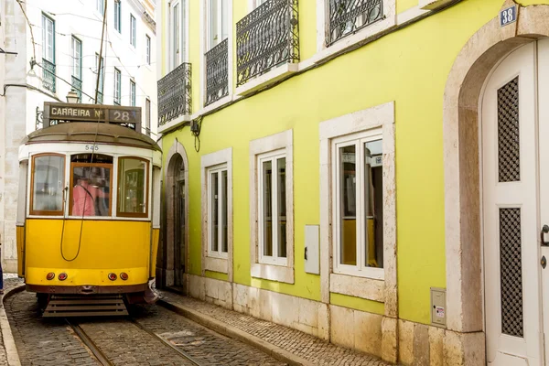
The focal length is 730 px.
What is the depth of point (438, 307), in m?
6.551
